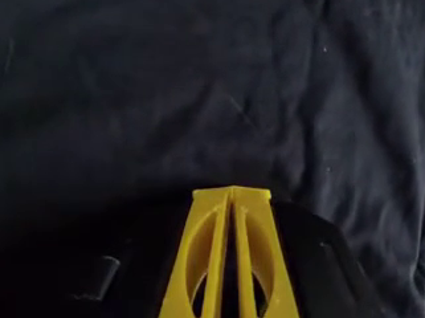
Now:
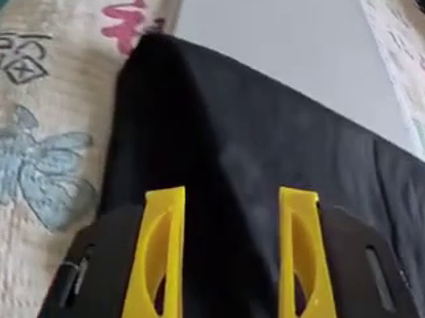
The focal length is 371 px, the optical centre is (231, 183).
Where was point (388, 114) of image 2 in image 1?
out of view
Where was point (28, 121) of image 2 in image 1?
out of view
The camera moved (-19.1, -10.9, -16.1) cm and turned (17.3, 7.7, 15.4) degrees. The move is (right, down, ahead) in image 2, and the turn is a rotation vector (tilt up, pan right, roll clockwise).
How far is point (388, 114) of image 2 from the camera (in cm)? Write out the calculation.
Same point in image 1: out of view, so can't triangulate
Depth ≈ 62.7 cm
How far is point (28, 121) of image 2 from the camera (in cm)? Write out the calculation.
Same point in image 1: out of view, so can't triangulate
Depth ≈ 24.8 cm
